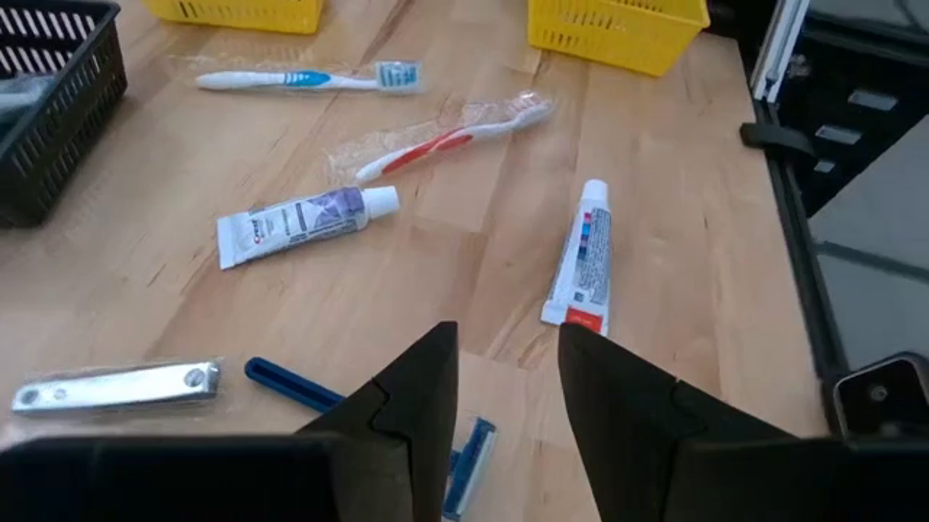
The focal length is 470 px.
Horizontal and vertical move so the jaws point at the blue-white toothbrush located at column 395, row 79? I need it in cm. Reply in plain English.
Needs 6.5 cm left and 6.7 cm up to point at the blue-white toothbrush located at column 395, row 79.
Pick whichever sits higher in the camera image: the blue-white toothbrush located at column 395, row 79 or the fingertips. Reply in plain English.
In the camera image, the blue-white toothbrush located at column 395, row 79 appears higher than the fingertips.
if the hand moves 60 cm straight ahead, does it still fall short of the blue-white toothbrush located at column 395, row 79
no
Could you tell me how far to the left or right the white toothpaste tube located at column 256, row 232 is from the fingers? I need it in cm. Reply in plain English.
I'd say 12.6 cm left.
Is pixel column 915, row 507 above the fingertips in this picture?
No.
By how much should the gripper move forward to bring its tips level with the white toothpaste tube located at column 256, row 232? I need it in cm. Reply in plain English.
Around 14.7 cm forward.
